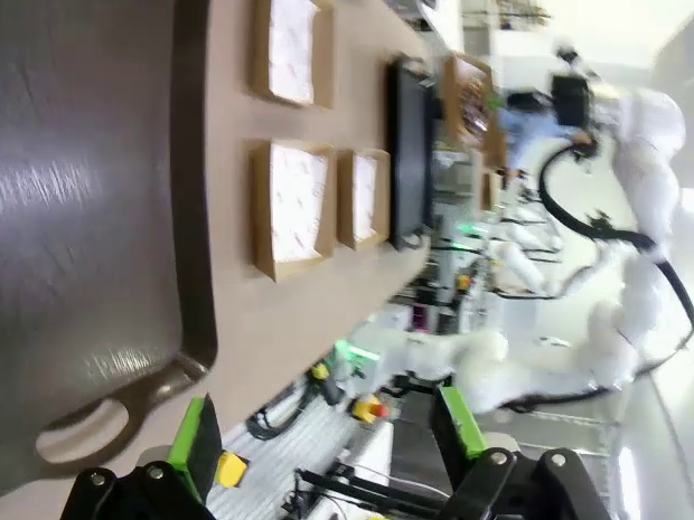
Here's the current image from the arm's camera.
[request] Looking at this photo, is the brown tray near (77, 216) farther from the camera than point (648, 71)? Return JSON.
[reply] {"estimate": false}
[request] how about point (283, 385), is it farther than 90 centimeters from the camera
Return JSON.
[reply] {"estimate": false}
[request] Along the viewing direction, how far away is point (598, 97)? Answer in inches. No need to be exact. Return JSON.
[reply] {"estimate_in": 21}
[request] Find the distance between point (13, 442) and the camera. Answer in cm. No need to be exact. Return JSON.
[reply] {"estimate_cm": 19}
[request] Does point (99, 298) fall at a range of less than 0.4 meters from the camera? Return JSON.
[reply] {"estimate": true}
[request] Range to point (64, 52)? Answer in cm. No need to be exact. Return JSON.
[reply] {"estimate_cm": 20}
